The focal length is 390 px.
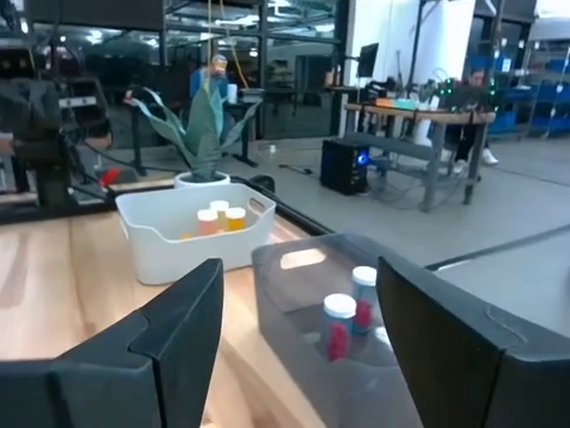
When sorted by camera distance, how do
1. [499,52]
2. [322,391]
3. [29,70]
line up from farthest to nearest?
[499,52]
[29,70]
[322,391]

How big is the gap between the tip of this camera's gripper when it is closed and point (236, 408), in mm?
232

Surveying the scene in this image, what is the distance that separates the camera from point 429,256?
249.2 cm

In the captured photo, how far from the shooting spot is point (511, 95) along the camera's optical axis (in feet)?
18.014

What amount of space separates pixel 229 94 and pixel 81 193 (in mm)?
3679

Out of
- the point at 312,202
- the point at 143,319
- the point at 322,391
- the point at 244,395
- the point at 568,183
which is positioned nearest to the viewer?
the point at 143,319

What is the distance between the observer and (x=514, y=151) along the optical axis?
17.357 feet

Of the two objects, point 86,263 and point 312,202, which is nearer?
point 86,263

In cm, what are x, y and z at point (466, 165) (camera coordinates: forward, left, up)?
(368.5, -170.1, 45.3)

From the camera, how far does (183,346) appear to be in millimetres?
69

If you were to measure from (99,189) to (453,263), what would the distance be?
7.308ft

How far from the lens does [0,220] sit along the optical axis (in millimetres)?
608

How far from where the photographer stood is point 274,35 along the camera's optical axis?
4.759 meters

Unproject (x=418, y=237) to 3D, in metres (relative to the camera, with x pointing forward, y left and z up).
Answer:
(2.780, -0.946, -0.164)

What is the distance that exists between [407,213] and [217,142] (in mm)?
2849

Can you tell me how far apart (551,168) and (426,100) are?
231.0cm

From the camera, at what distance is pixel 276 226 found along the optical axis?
0.659 metres

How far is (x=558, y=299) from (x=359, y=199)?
1.785 meters

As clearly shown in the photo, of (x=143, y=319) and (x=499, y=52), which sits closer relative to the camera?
(x=143, y=319)

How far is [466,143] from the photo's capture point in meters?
3.472

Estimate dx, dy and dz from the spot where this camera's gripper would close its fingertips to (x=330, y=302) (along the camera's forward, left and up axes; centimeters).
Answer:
(21.2, -3.1, -5.5)

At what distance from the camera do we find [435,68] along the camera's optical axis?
3901 mm

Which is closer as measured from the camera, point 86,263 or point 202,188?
point 86,263

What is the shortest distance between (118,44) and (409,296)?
4385 millimetres

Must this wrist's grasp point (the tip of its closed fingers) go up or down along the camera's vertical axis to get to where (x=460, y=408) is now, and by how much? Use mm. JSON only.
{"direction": "down", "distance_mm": 17}

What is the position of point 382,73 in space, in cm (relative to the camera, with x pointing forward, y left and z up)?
(403.6, -101.4, 146.1)

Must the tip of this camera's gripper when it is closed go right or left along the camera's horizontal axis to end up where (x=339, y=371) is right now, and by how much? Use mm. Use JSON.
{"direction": "right", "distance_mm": 28}
